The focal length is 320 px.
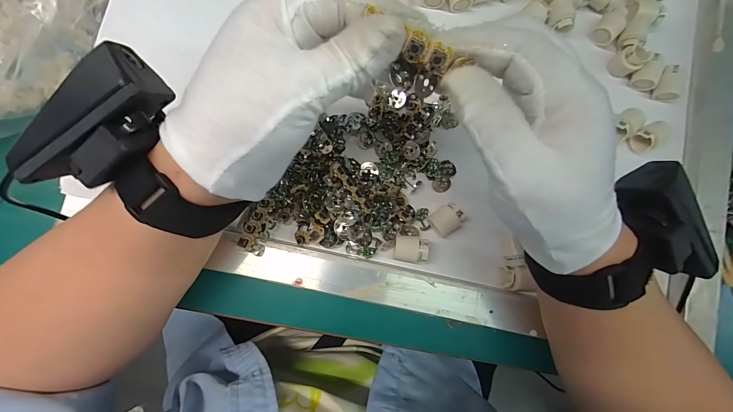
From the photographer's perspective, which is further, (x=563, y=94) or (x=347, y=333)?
(x=347, y=333)

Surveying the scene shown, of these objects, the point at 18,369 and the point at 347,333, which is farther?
the point at 347,333

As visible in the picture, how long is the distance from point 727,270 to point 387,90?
1.150 ft

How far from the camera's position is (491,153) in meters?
0.141

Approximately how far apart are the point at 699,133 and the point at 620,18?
124 mm

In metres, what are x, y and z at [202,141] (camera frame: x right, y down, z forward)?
(-0.070, -0.028, 0.138)

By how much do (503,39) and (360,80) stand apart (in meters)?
0.063

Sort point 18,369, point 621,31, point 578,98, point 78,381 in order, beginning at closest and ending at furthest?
point 578,98
point 18,369
point 78,381
point 621,31

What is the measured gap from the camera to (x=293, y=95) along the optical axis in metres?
0.131

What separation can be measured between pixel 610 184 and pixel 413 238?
0.136m

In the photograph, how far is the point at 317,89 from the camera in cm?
13.4

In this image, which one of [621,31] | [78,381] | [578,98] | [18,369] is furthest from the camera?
[621,31]

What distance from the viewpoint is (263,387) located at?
0.739ft

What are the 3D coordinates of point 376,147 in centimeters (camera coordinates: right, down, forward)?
(0.9, -5.0, 27.4)

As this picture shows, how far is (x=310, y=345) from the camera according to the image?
13.75 inches

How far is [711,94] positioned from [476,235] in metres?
0.249

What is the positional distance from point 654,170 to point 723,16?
9.58 inches

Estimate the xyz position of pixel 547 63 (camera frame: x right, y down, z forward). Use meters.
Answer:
(0.075, -0.059, 0.133)

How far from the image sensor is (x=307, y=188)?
0.247 m

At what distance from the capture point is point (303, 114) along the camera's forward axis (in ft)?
0.452

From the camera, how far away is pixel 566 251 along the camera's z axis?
0.164 metres

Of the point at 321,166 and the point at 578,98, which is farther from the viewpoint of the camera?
the point at 321,166

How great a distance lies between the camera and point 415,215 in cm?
26.7
